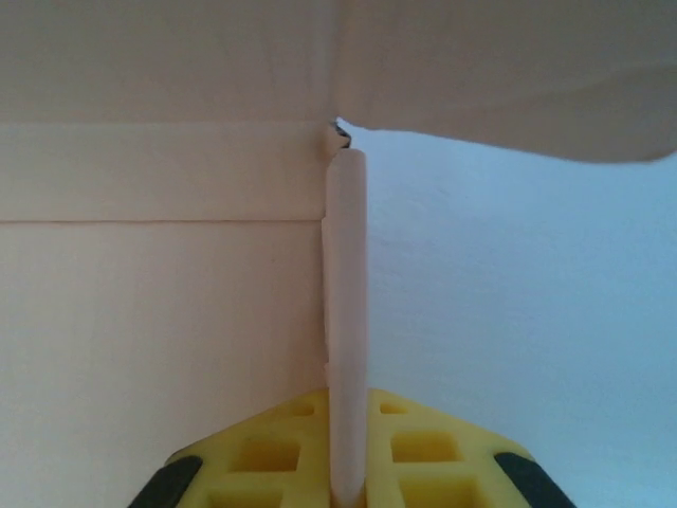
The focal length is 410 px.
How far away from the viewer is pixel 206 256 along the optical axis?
101 millimetres

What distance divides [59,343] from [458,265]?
98mm

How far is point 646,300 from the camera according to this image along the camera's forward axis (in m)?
0.104

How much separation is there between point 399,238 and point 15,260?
0.093 m

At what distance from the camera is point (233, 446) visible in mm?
69

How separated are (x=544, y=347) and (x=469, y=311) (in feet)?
0.069

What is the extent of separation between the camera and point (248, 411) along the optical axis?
98mm

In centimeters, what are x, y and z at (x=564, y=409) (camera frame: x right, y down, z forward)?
(5.5, 3.8, 10.1)

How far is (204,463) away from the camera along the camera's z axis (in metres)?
0.063

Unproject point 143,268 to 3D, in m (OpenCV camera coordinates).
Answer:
(-0.048, 0.004, 0.100)

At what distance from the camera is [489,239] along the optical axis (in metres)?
0.102

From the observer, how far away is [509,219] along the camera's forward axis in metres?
0.102

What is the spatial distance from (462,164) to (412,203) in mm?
16

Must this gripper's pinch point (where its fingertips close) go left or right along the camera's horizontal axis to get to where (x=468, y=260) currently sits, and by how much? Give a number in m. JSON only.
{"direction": "right", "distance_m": 0.030}

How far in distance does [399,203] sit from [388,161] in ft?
0.035

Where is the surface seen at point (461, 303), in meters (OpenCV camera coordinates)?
(0.029, 0.012, 0.100)

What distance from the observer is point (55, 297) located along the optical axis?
0.324ft

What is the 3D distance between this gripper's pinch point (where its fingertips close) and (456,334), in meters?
0.032

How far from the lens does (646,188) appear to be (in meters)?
0.106

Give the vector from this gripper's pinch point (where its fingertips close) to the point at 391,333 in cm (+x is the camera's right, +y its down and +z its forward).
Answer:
(1.1, -1.7, 0.5)

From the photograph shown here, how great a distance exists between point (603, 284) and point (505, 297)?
0.086 feet
